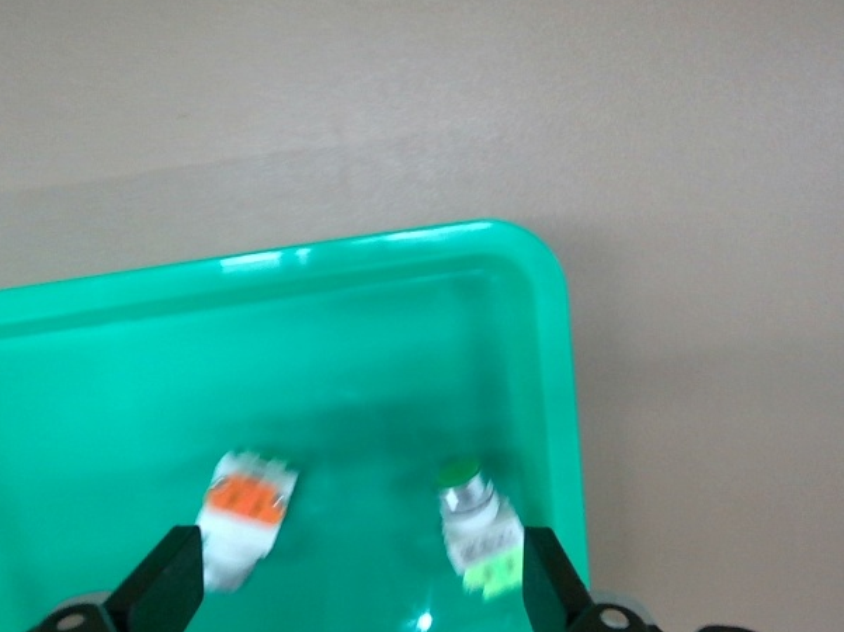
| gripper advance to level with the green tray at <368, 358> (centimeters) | 10.9 |
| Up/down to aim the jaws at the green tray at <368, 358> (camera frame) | up |
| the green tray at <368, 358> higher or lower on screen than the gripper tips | higher |
